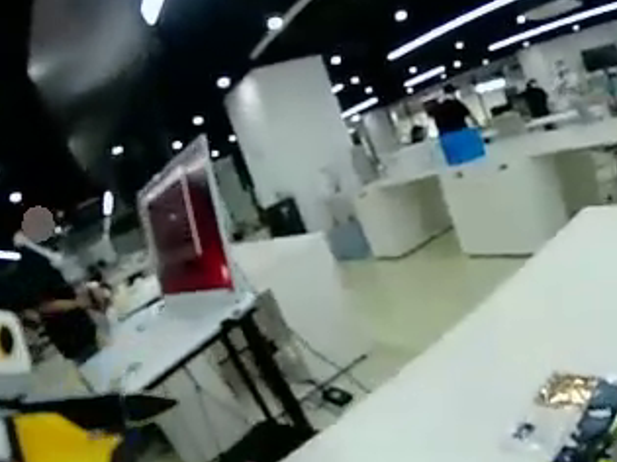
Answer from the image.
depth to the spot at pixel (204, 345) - 0.52 meters
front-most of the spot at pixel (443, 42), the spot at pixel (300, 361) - the spot at pixel (300, 361)
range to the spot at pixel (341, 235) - 4.32 meters
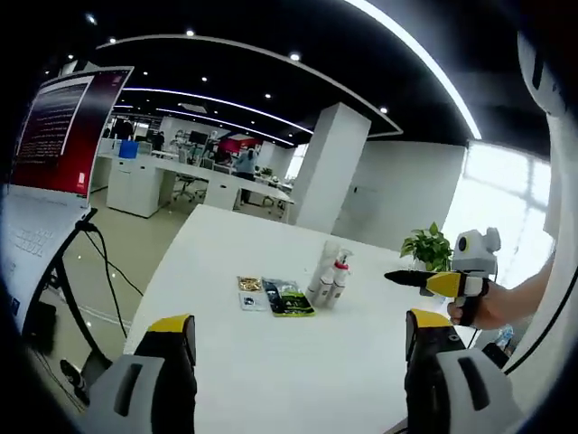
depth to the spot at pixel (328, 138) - 2.63 meters
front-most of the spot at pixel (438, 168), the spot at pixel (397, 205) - the spot at pixel (438, 168)
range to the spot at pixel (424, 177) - 2.40 meters
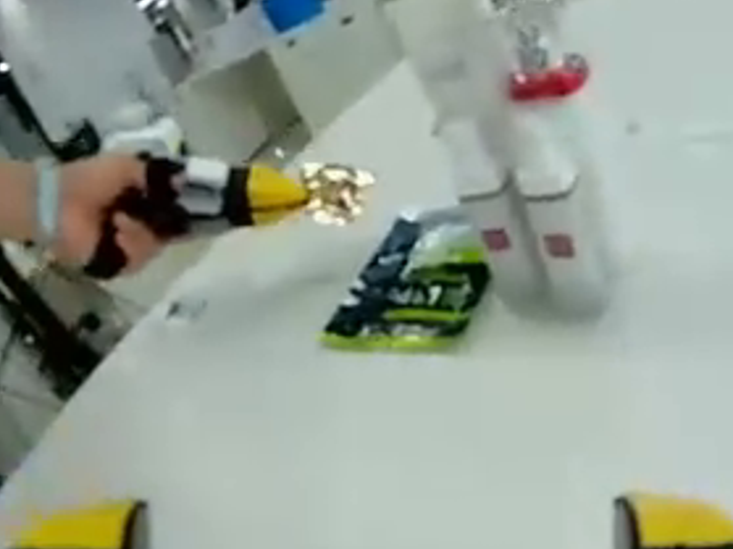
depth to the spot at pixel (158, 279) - 2.05 meters
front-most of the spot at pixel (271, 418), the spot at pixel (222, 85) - the spot at pixel (271, 418)
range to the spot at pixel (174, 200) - 0.41 meters
